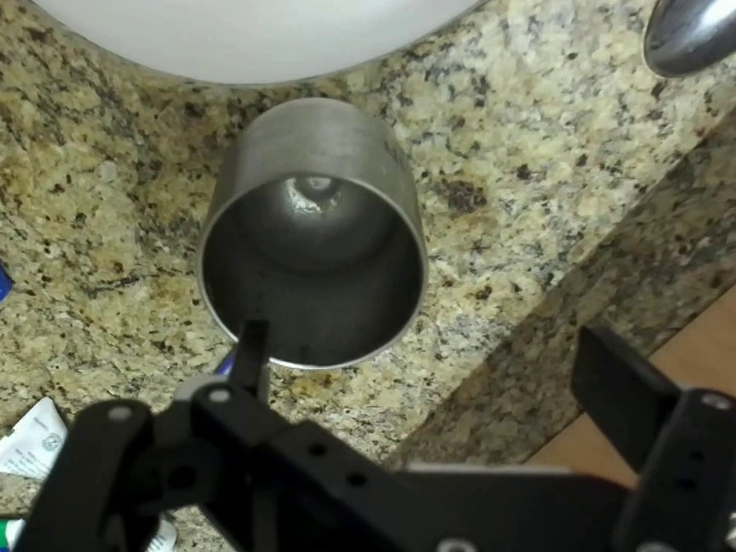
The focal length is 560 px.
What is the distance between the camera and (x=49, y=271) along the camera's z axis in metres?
0.30

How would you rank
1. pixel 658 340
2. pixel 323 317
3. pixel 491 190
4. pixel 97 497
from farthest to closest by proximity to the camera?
pixel 491 190, pixel 658 340, pixel 323 317, pixel 97 497

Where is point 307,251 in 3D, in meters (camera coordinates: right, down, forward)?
(-0.030, -0.012, 0.276)

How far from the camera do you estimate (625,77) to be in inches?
10.76

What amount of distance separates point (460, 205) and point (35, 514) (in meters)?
0.25

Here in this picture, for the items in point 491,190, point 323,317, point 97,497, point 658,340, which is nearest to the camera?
point 97,497

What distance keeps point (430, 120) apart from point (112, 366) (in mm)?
240

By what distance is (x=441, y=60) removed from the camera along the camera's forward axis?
26.3 centimetres

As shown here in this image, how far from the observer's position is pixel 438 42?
260 millimetres

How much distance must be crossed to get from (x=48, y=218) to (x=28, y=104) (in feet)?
0.20

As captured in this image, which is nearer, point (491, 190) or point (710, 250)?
point (710, 250)

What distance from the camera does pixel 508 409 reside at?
12.38 inches

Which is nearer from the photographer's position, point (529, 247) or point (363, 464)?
point (363, 464)

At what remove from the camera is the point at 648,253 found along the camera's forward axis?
28.6cm

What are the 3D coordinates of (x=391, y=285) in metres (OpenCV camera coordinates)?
(0.009, 0.004, 0.227)

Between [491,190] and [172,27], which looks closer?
[172,27]

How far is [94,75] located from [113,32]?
2.2 cm

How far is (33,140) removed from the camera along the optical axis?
10.51 inches

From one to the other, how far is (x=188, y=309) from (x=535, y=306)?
203 millimetres

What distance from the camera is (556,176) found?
0.30m

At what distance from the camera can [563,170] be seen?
295 mm

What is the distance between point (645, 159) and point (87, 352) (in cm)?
33.1

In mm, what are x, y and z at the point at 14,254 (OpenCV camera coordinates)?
(-196, -12, 297)
